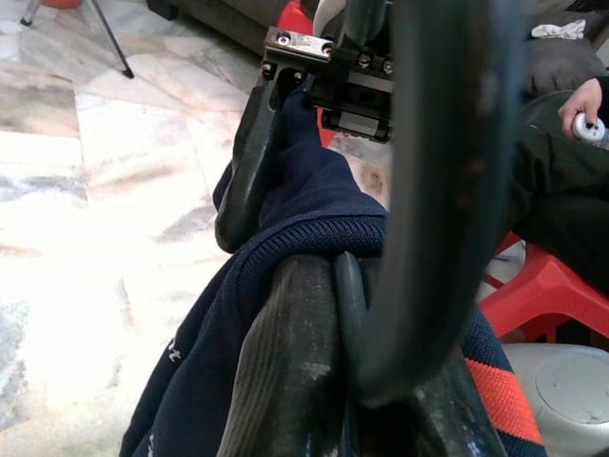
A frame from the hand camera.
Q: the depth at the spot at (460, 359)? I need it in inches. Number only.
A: 2.7
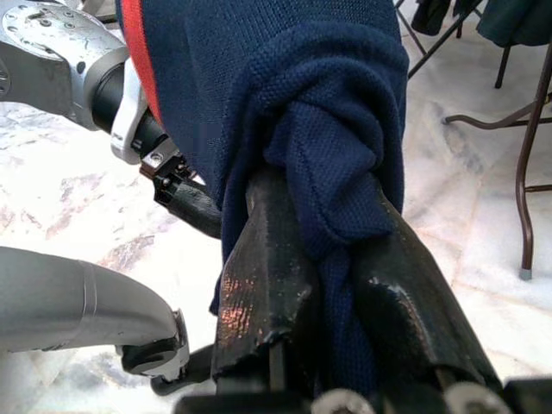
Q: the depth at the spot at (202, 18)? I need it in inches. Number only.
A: 3.3
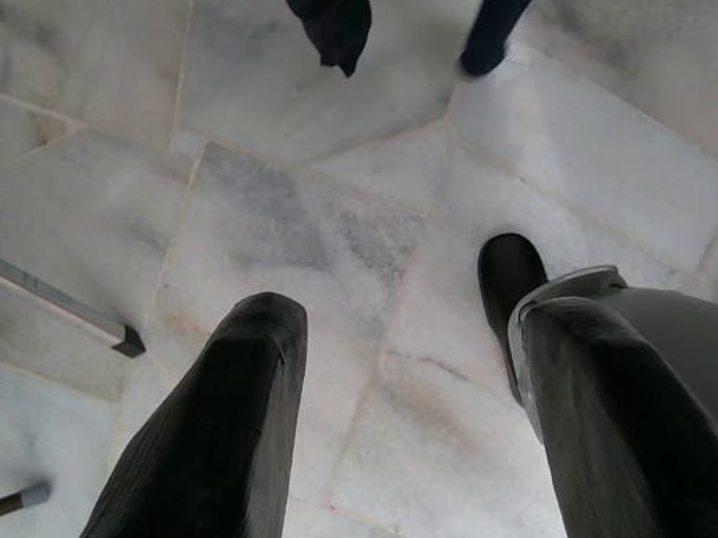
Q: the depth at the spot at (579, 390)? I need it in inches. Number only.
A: 3.0
